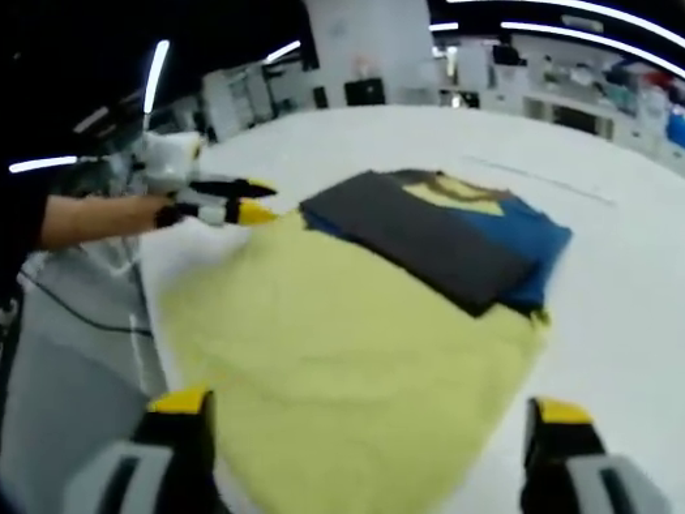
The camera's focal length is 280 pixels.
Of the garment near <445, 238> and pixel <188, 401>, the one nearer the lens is pixel <188, 401>.
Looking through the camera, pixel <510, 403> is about thirteen centimetres away.
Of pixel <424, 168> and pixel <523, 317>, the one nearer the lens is pixel <523, 317>.
